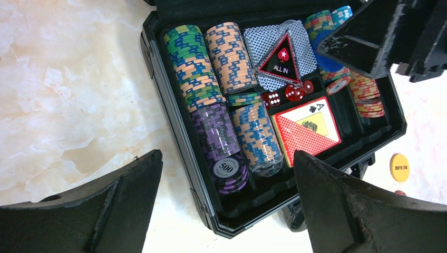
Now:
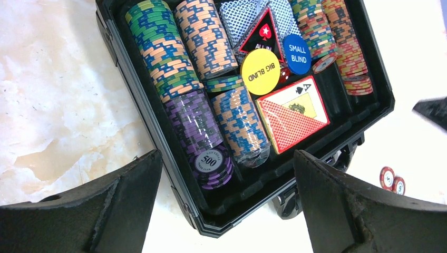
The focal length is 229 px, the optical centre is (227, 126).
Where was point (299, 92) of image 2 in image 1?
[312, 111]
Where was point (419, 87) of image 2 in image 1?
[434, 114]
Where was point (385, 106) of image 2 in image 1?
[396, 129]
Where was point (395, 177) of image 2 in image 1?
hidden
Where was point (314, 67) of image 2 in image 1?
[327, 89]
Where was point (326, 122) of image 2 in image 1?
[337, 140]
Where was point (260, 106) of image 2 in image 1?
[275, 121]
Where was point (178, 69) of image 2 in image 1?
[205, 84]
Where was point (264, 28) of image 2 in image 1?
[283, 51]
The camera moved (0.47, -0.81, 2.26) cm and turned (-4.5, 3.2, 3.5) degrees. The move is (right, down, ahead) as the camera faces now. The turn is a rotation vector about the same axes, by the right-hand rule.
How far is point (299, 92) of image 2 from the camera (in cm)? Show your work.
Match in image 1: (312, 111)
Lens distortion: small
With the camera's turn undone = (312, 111) rotated by (4.5, -3.2, -3.5) degrees = (297, 89)
Parallax in y = 89 − 92 = -3 px, too small to triangulate
Estimated depth ≈ 26.8 cm
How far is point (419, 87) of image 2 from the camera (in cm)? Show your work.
Match in image 1: (434, 114)
Lens distortion: small
With the camera's turn undone = (434, 114) rotated by (4.5, -3.2, -3.5) degrees = (412, 85)
Parallax in x = 412 − 419 = -7 px, too small to triangulate
Estimated depth ≈ 45.5 cm
